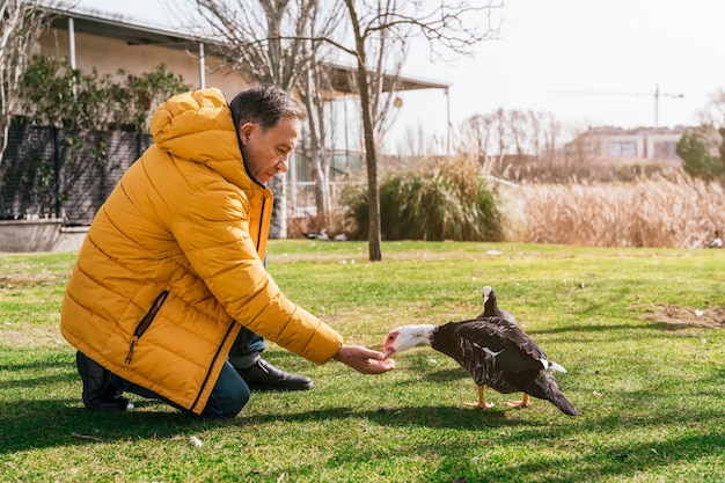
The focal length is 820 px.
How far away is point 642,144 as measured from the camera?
76.8 m

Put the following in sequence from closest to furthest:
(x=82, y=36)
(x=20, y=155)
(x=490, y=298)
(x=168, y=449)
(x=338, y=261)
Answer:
(x=168, y=449)
(x=490, y=298)
(x=338, y=261)
(x=20, y=155)
(x=82, y=36)

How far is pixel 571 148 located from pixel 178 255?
47.1 meters

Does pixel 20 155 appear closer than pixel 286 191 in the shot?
Yes

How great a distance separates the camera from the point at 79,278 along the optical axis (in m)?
3.32

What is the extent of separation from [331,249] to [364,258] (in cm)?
202

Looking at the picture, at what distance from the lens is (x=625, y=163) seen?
51.6m

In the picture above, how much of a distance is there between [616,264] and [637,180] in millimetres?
6928

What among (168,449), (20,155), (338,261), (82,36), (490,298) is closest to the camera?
(168,449)

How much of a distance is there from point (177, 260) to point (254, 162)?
1.61ft

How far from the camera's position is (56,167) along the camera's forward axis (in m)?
14.4

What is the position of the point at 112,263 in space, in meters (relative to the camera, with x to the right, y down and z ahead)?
(-0.98, 0.09, 3.25)

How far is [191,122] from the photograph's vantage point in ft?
10.4

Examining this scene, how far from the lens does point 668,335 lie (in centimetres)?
528

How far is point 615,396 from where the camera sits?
3.76m

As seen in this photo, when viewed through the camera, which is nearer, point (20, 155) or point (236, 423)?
point (236, 423)

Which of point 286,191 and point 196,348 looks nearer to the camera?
point 196,348

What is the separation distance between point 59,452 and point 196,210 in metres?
1.01

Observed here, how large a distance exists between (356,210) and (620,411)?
480 inches

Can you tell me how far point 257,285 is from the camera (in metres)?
3.09

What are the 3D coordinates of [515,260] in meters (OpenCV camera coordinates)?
(1.99, 0.24, 10.69)

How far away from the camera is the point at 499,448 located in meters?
2.99

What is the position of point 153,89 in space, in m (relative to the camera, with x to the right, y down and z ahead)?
(-4.15, -3.01, 16.34)
